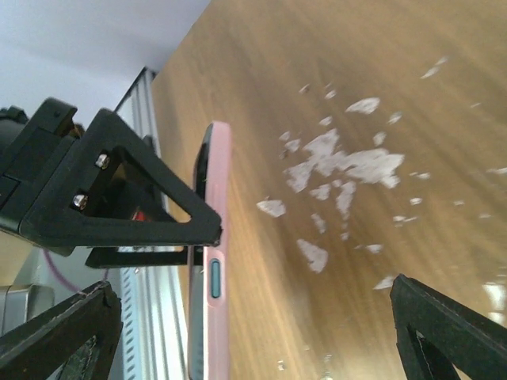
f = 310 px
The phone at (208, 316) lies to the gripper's left.
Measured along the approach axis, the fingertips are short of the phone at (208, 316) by 0.031m.
